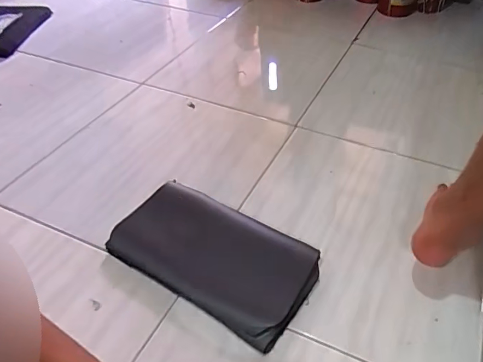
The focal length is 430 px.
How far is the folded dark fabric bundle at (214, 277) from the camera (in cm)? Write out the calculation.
Endpoints: (136, 208), (297, 313)
Physical size: about 29.1 cm
Size in pixels = sqrt((297 - 136)^2 + (313 - 208)^2) = 192 px
Depth = focal length * physical size / size in pixels = 430 * 29.1 / 192 = 65.2 cm
